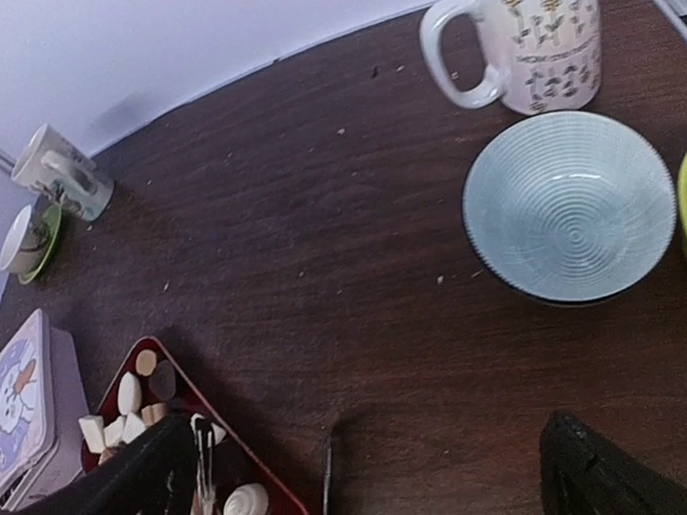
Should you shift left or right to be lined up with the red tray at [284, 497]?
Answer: left
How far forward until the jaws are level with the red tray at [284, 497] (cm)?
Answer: 6.8 cm
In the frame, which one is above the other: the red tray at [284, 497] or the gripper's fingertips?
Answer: the gripper's fingertips
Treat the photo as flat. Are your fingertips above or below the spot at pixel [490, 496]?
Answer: above
